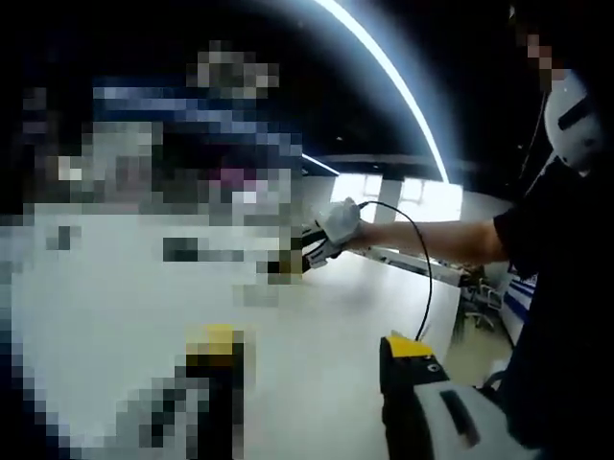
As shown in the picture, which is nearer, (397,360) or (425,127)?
(397,360)

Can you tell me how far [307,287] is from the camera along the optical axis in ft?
1.276

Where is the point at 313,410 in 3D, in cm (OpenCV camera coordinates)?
(0.1, 12.4, 10.8)

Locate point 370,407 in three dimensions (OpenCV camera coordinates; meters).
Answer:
(0.046, 0.134, 0.115)

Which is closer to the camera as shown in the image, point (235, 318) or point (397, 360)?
point (397, 360)

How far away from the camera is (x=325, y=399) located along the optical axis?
12.2cm

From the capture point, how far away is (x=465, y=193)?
3.451 meters

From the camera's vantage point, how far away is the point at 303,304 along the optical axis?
11.91 inches

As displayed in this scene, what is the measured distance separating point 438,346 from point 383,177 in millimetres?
5095

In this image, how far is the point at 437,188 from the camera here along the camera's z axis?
152.82 inches

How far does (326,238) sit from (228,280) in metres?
0.206

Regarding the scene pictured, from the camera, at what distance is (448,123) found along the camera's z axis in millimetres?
2177

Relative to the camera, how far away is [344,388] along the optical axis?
13.7cm

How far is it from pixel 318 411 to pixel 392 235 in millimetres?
353

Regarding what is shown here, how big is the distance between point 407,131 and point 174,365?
12.813 feet

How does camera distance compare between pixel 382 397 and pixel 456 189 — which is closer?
pixel 382 397

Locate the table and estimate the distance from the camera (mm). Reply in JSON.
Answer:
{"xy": [317, 326], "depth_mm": 244}

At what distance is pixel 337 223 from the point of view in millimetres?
343
